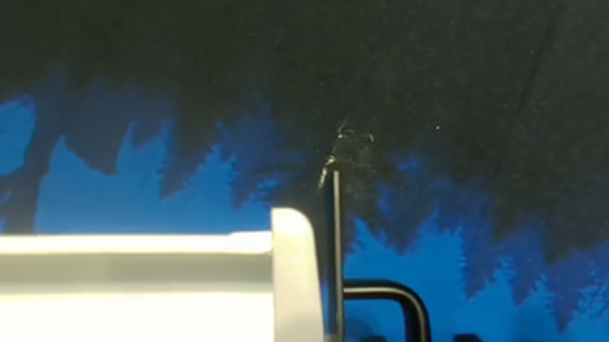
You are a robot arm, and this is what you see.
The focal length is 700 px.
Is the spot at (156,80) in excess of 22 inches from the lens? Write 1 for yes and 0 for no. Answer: 0
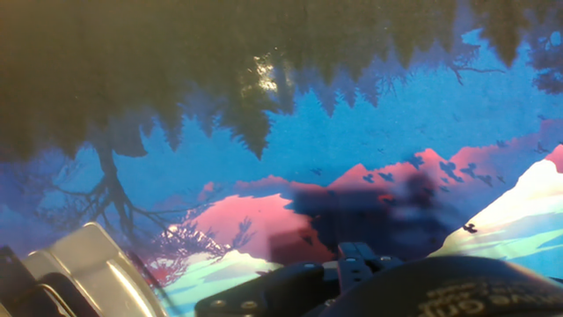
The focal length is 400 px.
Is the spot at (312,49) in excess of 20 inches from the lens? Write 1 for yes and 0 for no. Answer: 0
